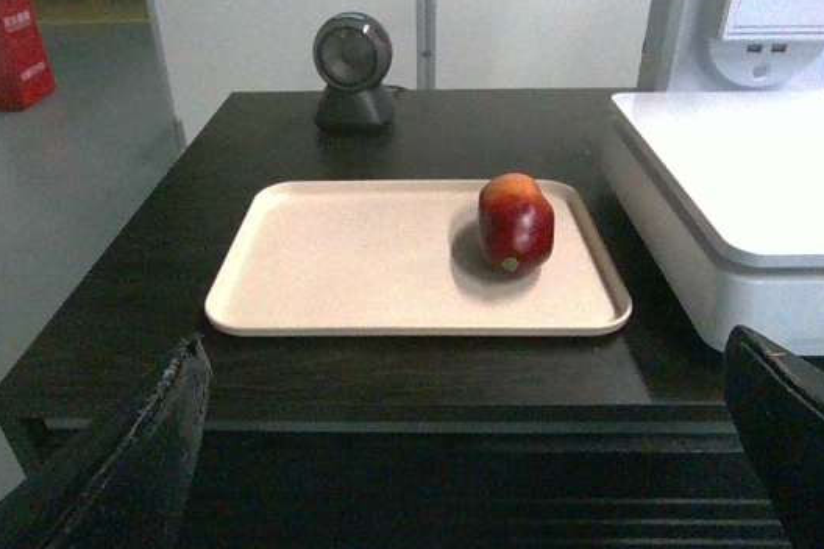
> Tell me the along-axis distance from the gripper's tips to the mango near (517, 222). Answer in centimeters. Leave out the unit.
32.2
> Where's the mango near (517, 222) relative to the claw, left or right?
right
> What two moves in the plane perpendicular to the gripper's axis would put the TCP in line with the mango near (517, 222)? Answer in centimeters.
7.4 right; 16.2 down
